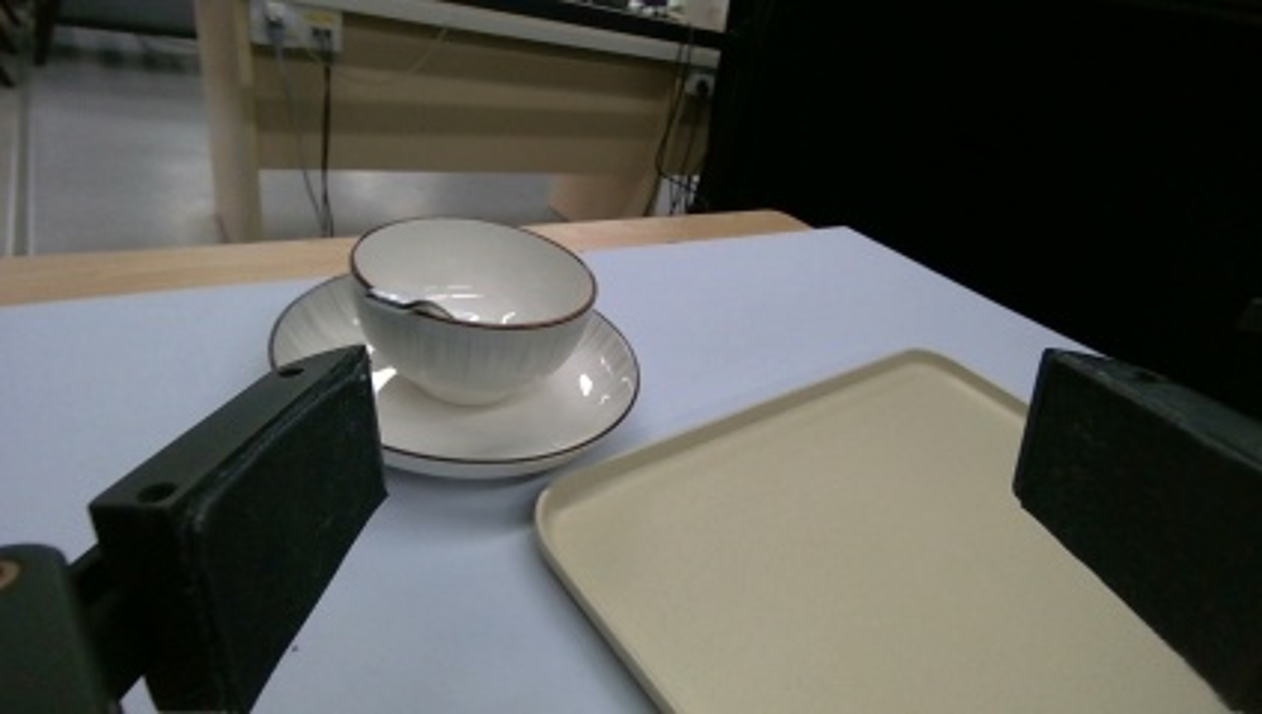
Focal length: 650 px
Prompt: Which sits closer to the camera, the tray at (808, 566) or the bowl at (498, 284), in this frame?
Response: The tray

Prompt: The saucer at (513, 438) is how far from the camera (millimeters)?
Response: 314 mm

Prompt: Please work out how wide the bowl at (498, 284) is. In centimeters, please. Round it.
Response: 10 cm

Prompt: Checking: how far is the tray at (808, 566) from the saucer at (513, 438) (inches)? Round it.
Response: 6 in

